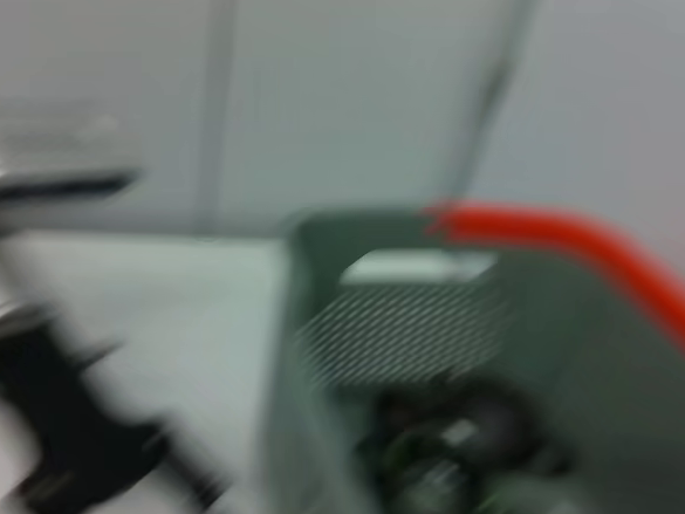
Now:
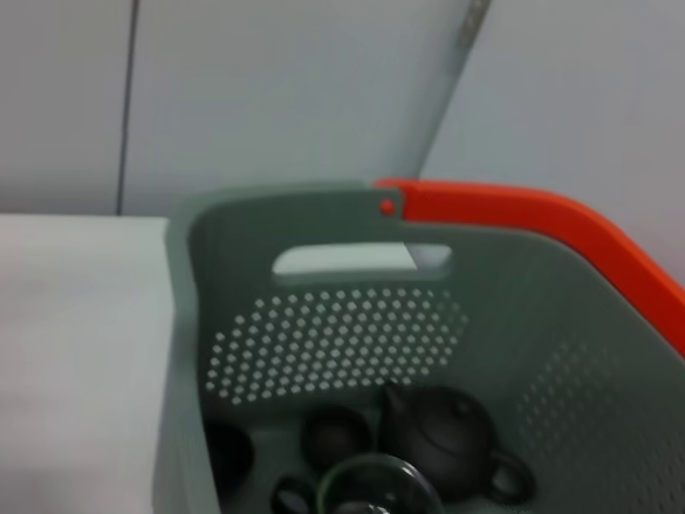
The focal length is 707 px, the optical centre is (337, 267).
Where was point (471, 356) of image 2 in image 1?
[517, 349]
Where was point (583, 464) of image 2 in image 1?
[612, 434]
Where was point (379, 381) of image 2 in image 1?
[439, 368]
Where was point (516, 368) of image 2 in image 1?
[556, 358]
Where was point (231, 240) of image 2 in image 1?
[327, 243]
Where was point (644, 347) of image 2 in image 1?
[658, 332]
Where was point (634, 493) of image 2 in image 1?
[653, 455]
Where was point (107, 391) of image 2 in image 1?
[218, 372]
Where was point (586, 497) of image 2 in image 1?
[614, 462]
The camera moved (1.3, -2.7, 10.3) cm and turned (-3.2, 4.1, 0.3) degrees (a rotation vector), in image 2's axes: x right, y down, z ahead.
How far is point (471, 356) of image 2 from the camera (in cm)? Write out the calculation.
Match in image 1: (517, 349)
Lens distortion: small
Without the rotation = (517, 349) rotated by (3.2, -4.1, -0.3) degrees = (464, 307)
Parallax in y = 307 − 356 = -49 px
Pixels from centre = 307 − 267 = 40 px
Depth = (focal length × move down − pixels from centre × move ahead) ÷ parallax = (707 × (-2.7) − 40 × 10.3) ÷ (-49) = (-1908.9 − 412) ÷ (-49) = -2320.9 ÷ (-49) = 47.4 cm
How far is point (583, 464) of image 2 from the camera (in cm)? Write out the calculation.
Match in image 1: (612, 434)
Lens distortion: small
Without the rotation = (612, 434) rotated by (3.2, -4.1, -0.3) degrees = (553, 388)
Parallax in y = 388 − 464 = -76 px
Pixels from centre = 388 − 267 = 121 px
Depth = (focal length × move down − pixels from centre × move ahead) ÷ parallax = (707 × (-2.7) − 121 × 10.3) ÷ (-76) = (-1908.9 − 1246.3) ÷ (-76) = -3155.2 ÷ (-76) = 41.5 cm
